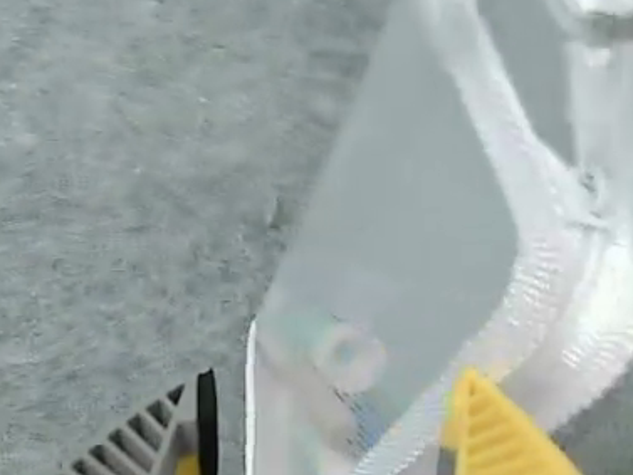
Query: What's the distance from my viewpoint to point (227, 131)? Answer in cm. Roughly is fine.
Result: About 37 centimetres
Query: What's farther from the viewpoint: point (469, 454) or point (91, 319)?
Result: Point (91, 319)
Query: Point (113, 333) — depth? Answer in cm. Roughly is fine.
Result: About 32 centimetres
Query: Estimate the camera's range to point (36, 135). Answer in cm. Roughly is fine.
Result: About 34 centimetres
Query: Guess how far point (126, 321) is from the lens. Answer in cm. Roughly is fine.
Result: About 33 centimetres
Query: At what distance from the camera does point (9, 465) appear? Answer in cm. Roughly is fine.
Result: About 29 centimetres
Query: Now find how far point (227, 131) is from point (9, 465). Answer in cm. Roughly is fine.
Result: About 18 centimetres
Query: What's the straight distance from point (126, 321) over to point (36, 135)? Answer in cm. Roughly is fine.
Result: About 9 centimetres
